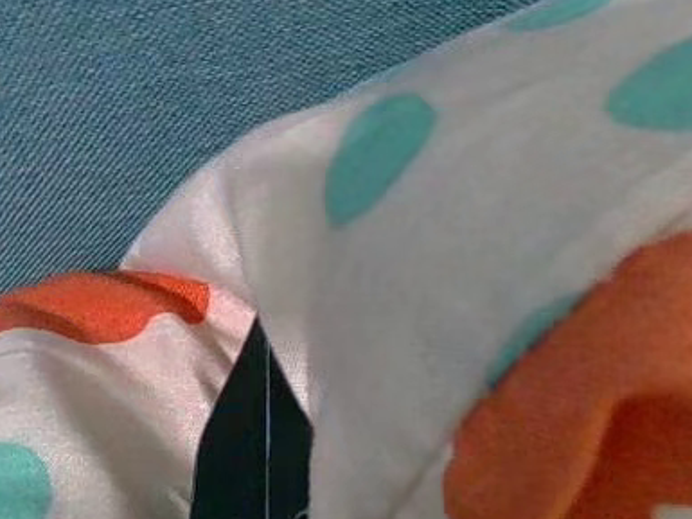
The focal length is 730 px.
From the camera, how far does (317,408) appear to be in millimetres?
69

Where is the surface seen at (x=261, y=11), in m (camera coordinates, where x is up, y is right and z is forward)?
(0.037, -0.013, 0.105)

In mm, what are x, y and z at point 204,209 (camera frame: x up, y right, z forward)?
(7, -19, 96)

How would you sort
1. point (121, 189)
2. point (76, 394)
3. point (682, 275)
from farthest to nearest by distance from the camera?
1. point (121, 189)
2. point (76, 394)
3. point (682, 275)

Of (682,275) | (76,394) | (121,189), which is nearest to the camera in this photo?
(682,275)

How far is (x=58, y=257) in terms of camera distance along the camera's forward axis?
4.75 inches

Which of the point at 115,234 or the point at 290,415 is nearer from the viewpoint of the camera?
the point at 290,415

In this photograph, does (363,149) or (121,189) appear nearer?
(363,149)

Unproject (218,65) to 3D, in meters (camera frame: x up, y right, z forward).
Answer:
(0.030, -0.020, 0.108)

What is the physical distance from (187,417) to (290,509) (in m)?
0.029

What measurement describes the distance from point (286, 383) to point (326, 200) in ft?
0.063

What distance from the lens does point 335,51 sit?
0.108 m

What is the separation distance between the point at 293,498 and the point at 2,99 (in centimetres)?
7.9

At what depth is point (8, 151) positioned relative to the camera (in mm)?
112

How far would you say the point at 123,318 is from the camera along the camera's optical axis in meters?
0.098

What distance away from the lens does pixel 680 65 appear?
6.4cm

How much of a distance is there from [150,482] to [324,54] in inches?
2.54

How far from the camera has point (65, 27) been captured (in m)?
0.104

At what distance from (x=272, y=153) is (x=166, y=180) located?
0.117 feet

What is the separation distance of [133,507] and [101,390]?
1.6 cm

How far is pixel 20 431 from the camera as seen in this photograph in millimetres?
77

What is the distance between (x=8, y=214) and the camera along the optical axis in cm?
11.7

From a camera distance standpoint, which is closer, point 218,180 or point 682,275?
point 682,275
